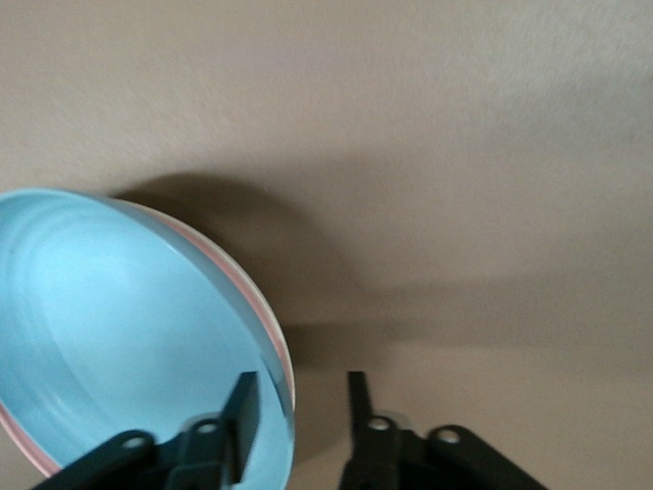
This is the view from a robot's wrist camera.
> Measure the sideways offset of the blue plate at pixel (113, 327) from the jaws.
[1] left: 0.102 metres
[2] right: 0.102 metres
[1] left: 0.102 metres
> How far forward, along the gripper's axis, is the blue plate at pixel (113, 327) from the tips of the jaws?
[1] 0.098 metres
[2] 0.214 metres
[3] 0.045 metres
[3] 0.045 metres
